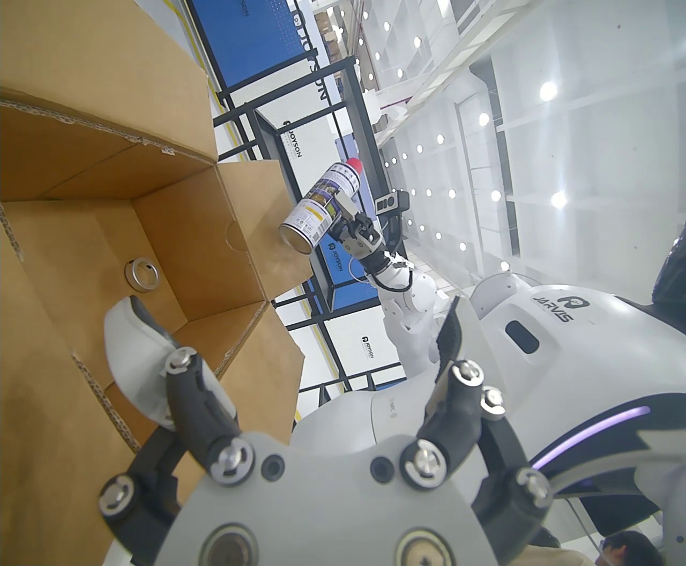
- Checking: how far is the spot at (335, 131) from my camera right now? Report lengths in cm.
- 278.7cm.
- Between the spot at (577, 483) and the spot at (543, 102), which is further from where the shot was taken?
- The spot at (543, 102).
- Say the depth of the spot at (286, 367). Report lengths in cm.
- 38.8cm.
